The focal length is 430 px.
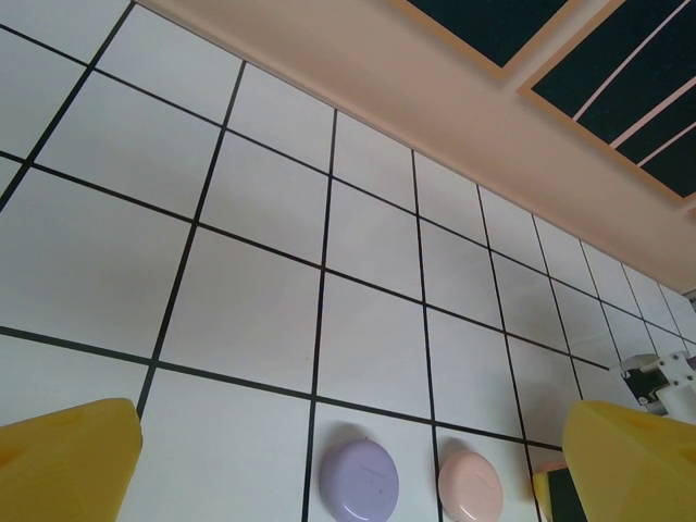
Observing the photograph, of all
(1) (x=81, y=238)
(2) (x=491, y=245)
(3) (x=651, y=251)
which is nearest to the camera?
(1) (x=81, y=238)

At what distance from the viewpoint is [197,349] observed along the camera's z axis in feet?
0.830

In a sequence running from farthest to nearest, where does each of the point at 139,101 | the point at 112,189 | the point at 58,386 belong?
the point at 139,101, the point at 112,189, the point at 58,386

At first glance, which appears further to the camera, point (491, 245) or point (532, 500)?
point (491, 245)

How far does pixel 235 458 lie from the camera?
0.771 ft

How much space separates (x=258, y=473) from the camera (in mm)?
238

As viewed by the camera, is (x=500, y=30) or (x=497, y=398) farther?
(x=500, y=30)

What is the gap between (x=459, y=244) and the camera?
0.447 m

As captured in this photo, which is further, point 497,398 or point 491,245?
point 491,245

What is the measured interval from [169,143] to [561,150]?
0.446 m

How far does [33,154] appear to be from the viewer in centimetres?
25.7

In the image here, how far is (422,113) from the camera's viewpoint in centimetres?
48.5

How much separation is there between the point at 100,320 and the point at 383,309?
0.199 metres

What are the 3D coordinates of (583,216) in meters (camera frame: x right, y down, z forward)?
(0.340, -0.066, 0.611)

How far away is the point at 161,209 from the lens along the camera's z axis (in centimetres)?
28.5

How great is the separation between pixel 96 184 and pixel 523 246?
1.462ft

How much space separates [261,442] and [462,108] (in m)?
0.403

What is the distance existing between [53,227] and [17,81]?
11.2 cm

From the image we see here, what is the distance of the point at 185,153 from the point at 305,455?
0.741 ft

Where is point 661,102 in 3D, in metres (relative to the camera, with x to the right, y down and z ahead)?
(0.345, -0.176, 0.465)

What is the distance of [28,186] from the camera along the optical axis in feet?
0.809

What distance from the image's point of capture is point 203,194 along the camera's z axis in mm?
309

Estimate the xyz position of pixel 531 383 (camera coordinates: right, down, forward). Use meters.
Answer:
(0.173, 0.112, 0.399)
